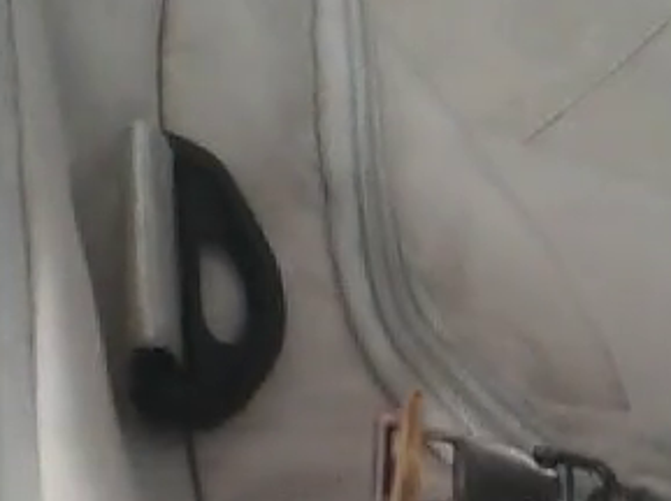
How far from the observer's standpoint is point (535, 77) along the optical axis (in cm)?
40.5

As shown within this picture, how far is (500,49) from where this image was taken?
40.9 centimetres

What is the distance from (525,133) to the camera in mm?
388

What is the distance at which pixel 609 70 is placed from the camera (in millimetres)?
409

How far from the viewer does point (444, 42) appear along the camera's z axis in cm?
40.6

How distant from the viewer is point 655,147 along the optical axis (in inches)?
15.38
